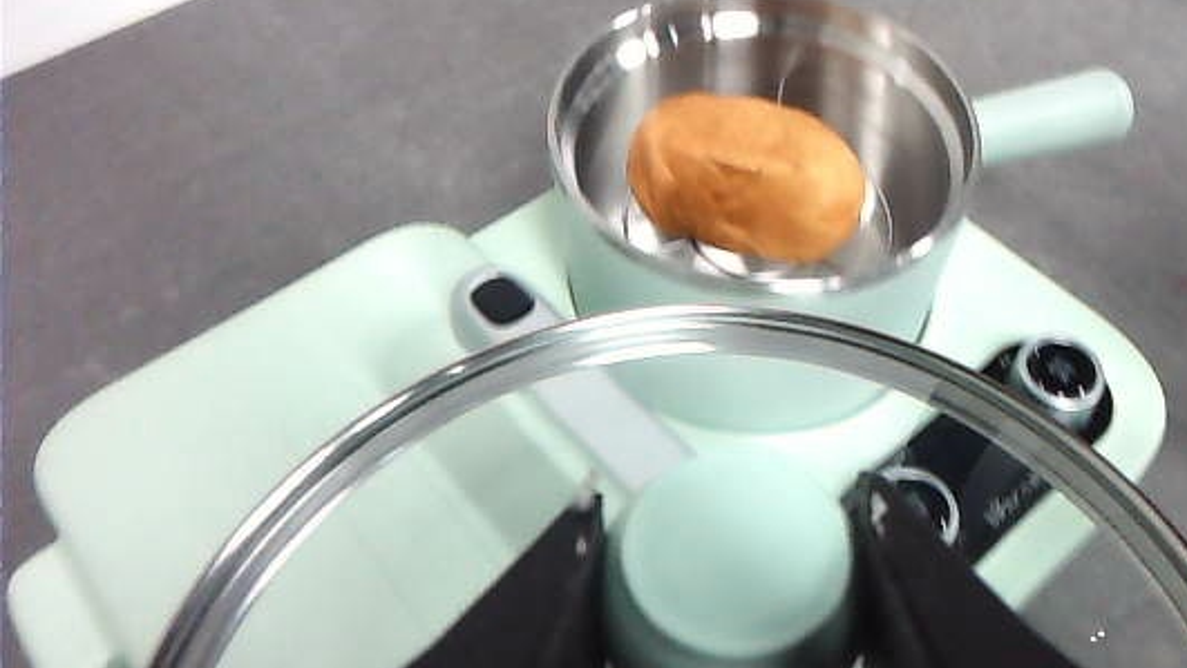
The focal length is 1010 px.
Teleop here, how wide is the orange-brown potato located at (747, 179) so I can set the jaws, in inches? Around 2.3in across.
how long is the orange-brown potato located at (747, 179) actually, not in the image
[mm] It's about 89mm long.
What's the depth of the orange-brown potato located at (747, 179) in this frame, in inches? Roughly 14.2in.
